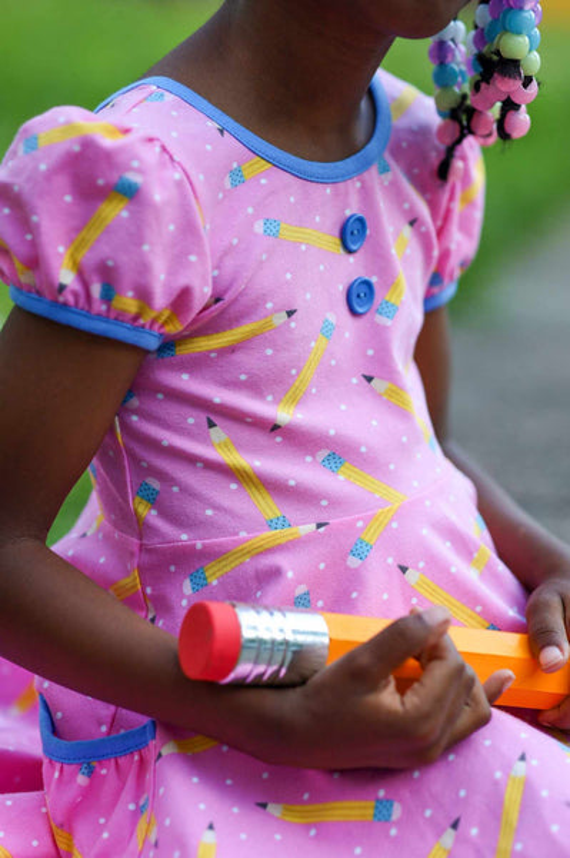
Can I get the width of the red eraser seen at (x=209, y=641)?
Options: 3.5cm | 1.7cm | 0.4cm | 0.8cm

3.5cm

Along the viewing direction, how far away is the blue sleeve cuff seen at (x=86, y=321)?
Options: 91.0cm | 234.6cm | 146.1cm | 376.5cm

91.0cm

The blue trim seen at (x=279, y=153) vs the red eraser seen at (x=209, y=641), which is nearer the lens?
Options: the blue trim | the red eraser

the red eraser

Give me the longest visible dimension of the blue sleeve cuff seen at (x=86, y=321).
Options: 14.6cm | 28.4cm | 7.5cm | 3.8cm

7.5cm

